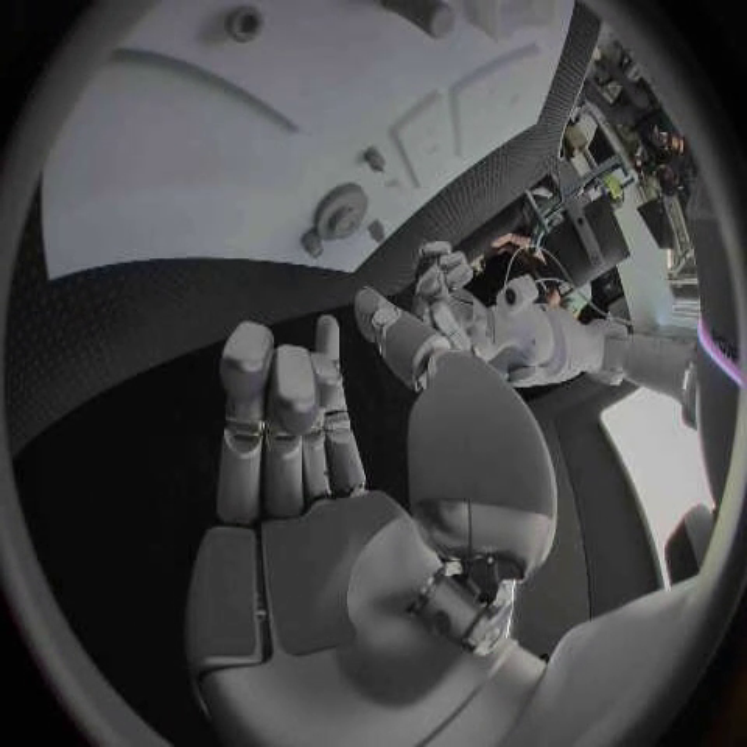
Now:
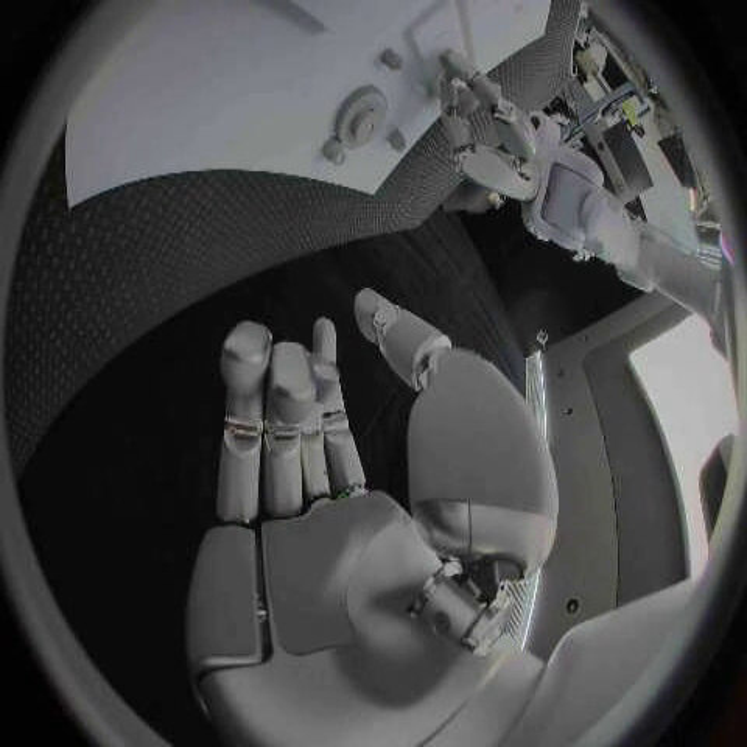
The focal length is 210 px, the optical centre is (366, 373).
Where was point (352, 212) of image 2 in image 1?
[329, 289]
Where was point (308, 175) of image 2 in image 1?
[287, 260]
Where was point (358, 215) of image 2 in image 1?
[336, 291]
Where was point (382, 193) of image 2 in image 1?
[359, 274]
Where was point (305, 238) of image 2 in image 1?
[282, 311]
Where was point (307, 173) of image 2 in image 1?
[286, 259]
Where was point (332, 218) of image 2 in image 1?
[309, 294]
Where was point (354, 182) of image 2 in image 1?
[332, 265]
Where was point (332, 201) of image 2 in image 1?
[309, 281]
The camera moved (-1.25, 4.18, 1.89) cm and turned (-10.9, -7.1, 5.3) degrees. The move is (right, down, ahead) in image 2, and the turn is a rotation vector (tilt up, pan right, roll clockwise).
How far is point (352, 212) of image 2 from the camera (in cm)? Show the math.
Same point in image 1: (329, 289)
Lens distortion: too large to triangulate
Estimated depth ≈ 34.0 cm
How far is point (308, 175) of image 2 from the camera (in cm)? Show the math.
Same point in image 1: (287, 260)
Lens distortion: too large to triangulate
Estimated depth ≈ 19.5 cm
